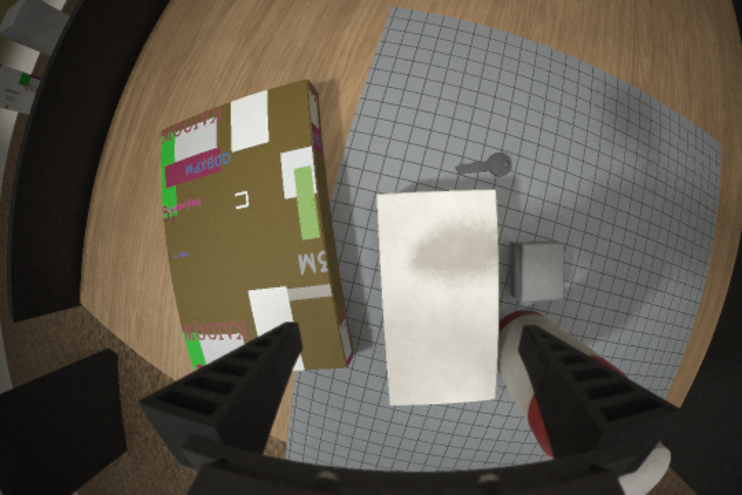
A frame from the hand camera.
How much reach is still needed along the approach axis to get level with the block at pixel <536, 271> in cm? 8.8
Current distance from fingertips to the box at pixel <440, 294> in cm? 7.6
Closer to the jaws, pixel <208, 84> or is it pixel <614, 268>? pixel <614, 268>
